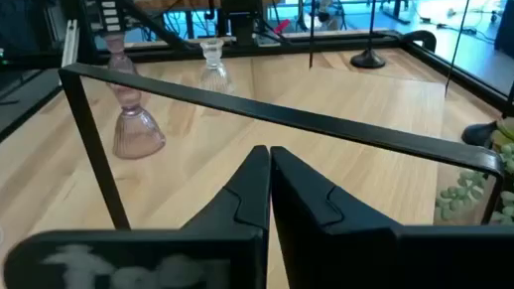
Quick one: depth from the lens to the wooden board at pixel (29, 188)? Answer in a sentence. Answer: Seen from the camera, the wooden board at pixel (29, 188) lies at a depth of 36.6 centimetres.
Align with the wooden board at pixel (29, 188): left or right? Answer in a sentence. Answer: For alignment with the wooden board at pixel (29, 188), the direction of travel is left.
